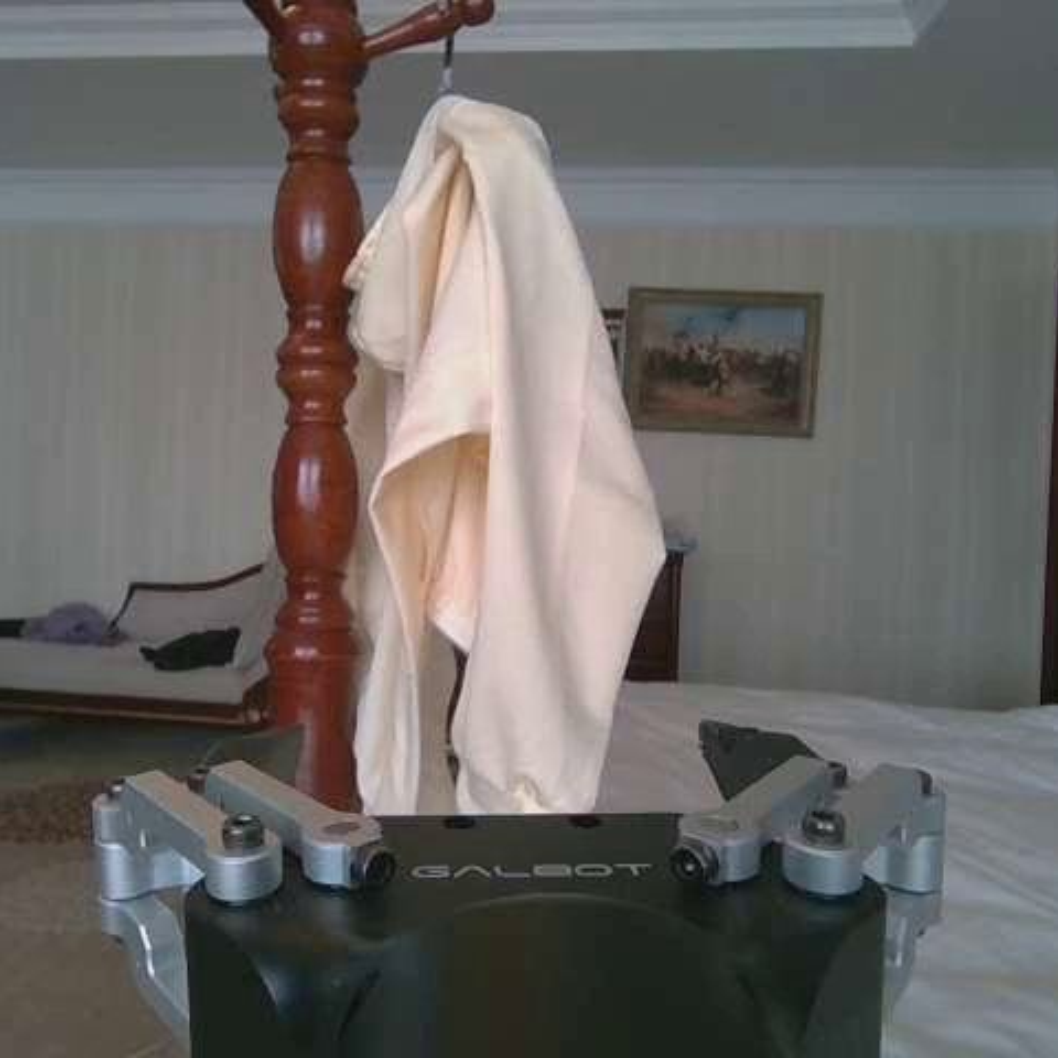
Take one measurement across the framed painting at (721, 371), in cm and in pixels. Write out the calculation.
Real span: about 60.1 cm
Opposite edges: (719, 431), (724, 292)
Apparent span = sqrt((724 - 719)^2 + (431 - 292)^2) = 139 px
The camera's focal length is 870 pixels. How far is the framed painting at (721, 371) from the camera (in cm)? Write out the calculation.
Distance = focal length * real span / apparent span = 870 * 60.1 / 139 = 376.2 cm
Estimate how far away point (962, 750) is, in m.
1.34
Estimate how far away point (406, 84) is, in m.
3.09
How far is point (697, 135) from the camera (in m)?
3.41
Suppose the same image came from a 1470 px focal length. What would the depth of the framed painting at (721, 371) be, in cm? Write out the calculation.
Distance = focal length * real span / apparent span = 1470 * 60.1 / 139 = 635.6 cm
